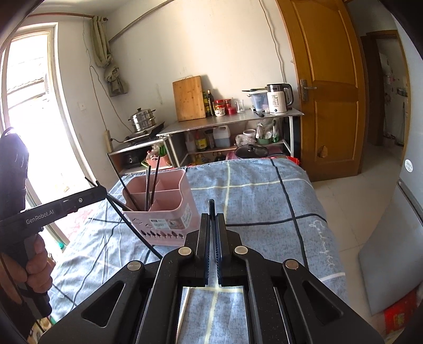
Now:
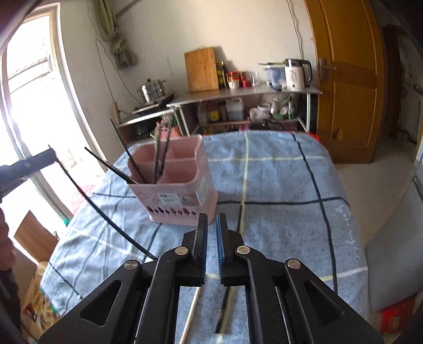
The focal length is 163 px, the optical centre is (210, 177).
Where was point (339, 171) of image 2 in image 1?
[325, 187]
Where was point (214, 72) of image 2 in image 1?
[201, 101]
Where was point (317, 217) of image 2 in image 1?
[291, 233]
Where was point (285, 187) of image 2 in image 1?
[262, 210]
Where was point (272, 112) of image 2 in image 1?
[257, 137]
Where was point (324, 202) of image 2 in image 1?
[298, 219]
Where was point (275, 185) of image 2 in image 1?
[252, 208]
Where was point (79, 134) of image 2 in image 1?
[74, 160]
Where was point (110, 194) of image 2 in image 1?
[106, 219]
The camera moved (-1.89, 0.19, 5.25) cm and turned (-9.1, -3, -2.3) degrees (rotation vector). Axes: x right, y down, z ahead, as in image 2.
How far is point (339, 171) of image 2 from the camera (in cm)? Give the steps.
In image 1: (325, 187)
Lens distortion: too large to triangulate
Estimated depth ≈ 117.4 cm
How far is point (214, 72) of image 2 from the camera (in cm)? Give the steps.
In image 1: (201, 101)
Lens distortion: too large to triangulate
Estimated depth ≈ 128.1 cm
